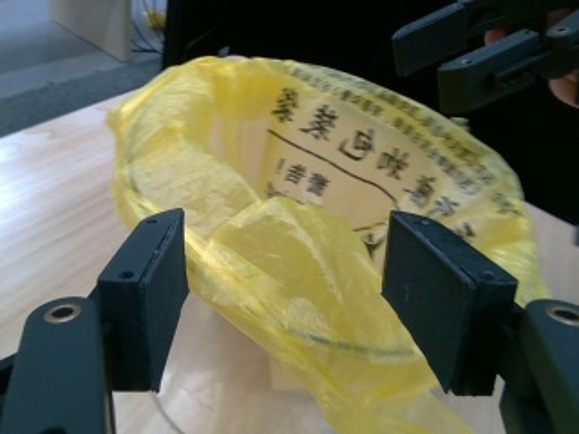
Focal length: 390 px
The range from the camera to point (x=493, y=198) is 182 millimetres.
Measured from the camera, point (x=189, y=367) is 245 millimetres away.
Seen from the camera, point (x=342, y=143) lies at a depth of 212 millimetres.
